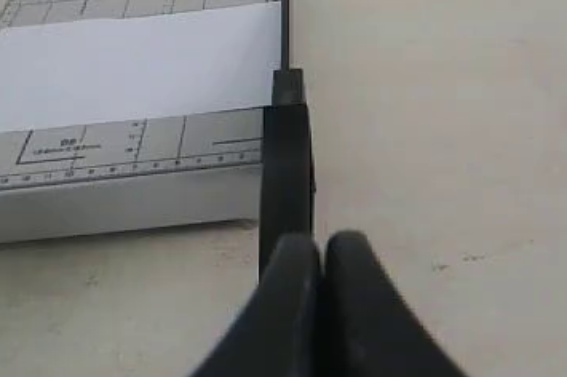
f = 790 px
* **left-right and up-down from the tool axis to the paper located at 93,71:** 12.6 centimeters to the left, 7.8 centimeters down.
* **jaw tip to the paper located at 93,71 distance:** 34.8 centimeters.
